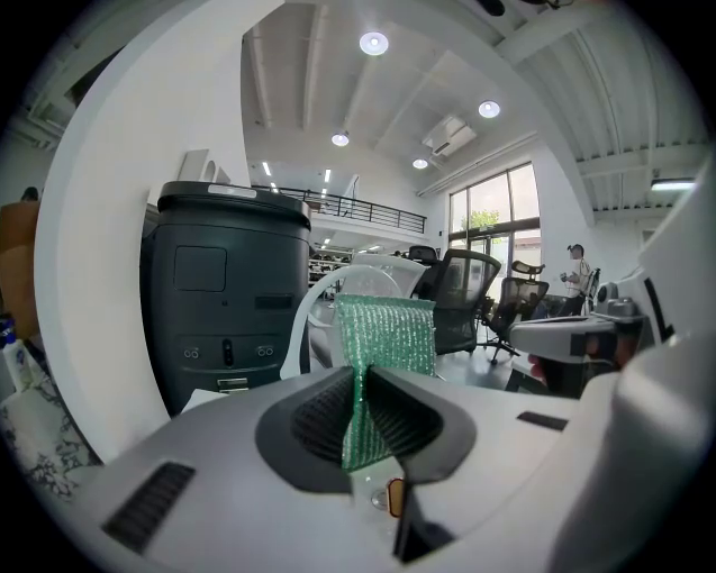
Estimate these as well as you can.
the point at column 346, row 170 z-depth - 4.8 metres
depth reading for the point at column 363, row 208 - 5.4 metres
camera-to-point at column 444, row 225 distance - 5.5 metres
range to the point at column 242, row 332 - 0.4 metres
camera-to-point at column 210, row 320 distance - 0.4 metres
